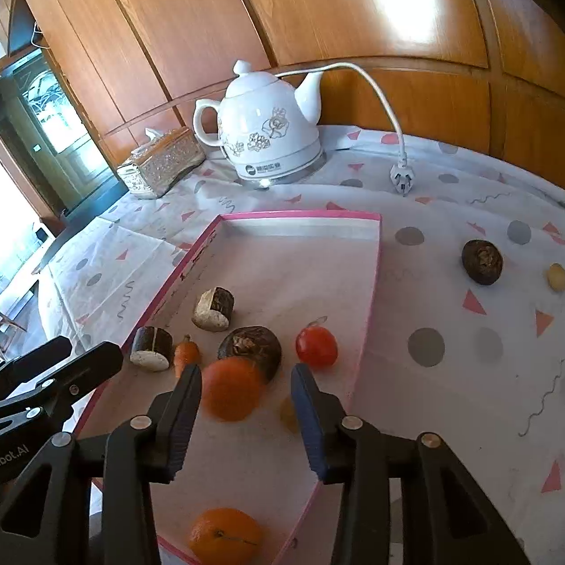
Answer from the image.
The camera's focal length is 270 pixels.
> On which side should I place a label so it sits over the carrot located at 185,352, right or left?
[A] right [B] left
B
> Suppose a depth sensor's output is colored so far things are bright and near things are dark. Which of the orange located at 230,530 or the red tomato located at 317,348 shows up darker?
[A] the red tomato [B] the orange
B
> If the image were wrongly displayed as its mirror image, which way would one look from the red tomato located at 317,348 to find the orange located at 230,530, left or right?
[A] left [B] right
B
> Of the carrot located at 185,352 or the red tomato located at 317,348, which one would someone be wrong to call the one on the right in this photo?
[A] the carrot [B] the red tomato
A
